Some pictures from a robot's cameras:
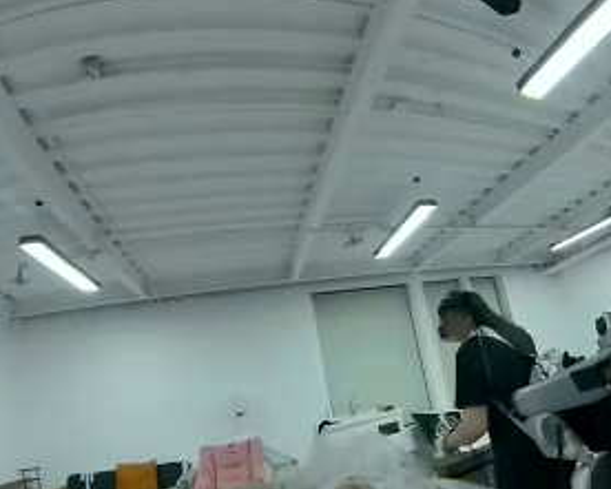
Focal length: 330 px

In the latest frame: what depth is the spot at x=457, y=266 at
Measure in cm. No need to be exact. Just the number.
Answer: 572
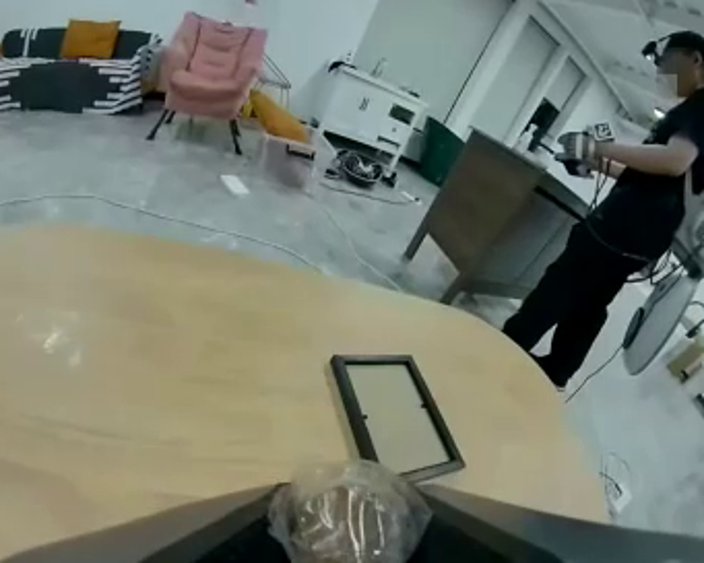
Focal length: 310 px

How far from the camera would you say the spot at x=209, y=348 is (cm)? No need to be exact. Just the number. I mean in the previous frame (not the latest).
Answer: 425
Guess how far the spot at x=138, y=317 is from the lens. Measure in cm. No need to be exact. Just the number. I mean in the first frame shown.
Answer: 431
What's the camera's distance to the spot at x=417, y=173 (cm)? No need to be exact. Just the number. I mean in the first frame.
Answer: 311
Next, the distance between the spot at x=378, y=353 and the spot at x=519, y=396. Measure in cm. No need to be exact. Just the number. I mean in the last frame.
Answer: 26
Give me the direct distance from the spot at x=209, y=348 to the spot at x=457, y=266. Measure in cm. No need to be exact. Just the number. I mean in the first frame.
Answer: 442
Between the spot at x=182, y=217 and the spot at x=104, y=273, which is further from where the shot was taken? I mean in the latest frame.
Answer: spot at x=182, y=217
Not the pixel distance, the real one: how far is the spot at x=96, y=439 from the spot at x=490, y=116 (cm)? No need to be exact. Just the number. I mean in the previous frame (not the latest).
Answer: 543
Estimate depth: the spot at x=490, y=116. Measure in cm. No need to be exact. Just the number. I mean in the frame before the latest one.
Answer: 243
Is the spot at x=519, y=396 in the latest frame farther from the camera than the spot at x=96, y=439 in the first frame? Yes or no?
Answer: no
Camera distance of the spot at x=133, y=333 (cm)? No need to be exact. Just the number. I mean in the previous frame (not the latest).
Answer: 421
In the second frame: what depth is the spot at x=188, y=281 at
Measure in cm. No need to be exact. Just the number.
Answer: 37
